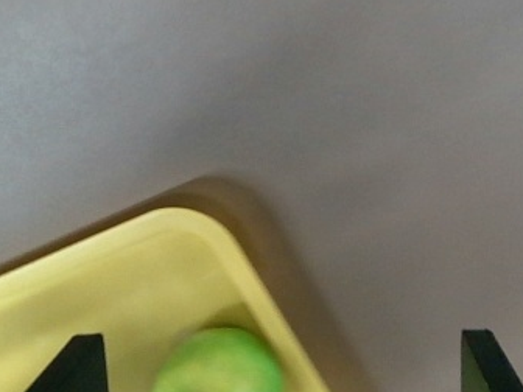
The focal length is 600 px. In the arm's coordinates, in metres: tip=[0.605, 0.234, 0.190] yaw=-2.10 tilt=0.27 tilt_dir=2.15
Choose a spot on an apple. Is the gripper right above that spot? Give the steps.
Apple: at (218, 385)
Spot straight below the gripper: (343, 111)
Offset right in the image ≈ -0.067 m
Offset up in the image ≈ -0.151 m
Image right, in the arm's axes = (cos(yaw), sin(yaw)) = (cos(-2.10), sin(-2.10)) = (-0.505, -0.863)
Image up, in the arm's axes = (-sin(yaw), cos(yaw)) = (0.863, -0.505)
Move = offset right × image right + offset up × image up = -0.067 × (-0.505, -0.863) + (-0.151) × (0.863, -0.505) = (-0.096, 0.134) m
Goal = tip + move = (0.605, 0.234) + (-0.096, 0.134) = (0.509, 0.368) m
Distance to move = √((-0.096)² + 0.134²) = 0.165 m
Lined up (within 0.02 m)? 0.165 ≥ 0.02, so no
